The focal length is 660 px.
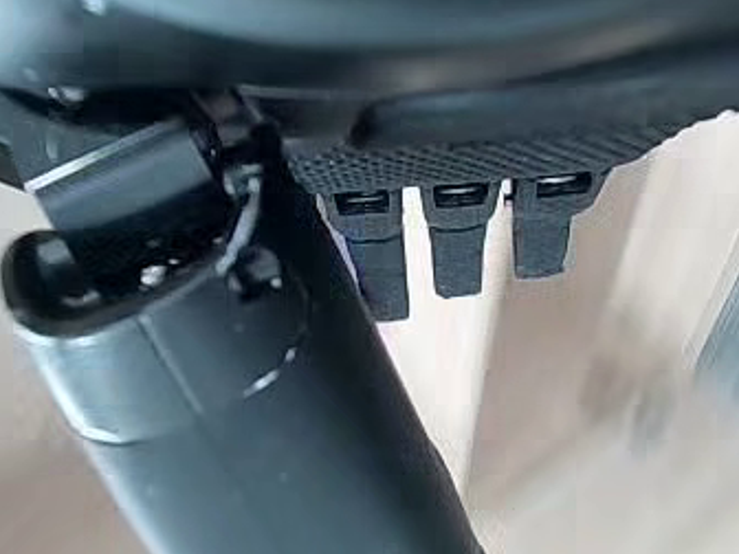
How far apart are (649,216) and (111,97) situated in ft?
2.52

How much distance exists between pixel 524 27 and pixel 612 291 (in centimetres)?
82.0

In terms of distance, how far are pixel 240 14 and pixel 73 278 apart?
0.03 meters

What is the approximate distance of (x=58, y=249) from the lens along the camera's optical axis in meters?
0.06

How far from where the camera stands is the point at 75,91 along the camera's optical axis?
58 mm

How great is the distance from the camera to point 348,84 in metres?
0.06

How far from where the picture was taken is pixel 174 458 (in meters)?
0.06

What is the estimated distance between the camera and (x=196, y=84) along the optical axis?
57 mm

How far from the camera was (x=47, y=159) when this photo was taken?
0.06 meters

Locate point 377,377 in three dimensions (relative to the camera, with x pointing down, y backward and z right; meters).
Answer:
(0.010, -0.065, 0.001)

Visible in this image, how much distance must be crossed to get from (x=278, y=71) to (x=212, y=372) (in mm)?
25

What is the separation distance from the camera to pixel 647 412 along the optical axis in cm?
74.6

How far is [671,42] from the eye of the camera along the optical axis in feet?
0.17

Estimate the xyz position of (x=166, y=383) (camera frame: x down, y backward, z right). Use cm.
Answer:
(0.9, -5.4, -1.7)

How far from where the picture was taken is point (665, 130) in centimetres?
6.9

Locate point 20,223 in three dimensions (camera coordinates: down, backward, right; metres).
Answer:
(-0.041, -0.523, -0.271)

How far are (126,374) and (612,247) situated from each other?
0.80 m

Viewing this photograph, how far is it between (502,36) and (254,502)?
4.4 centimetres
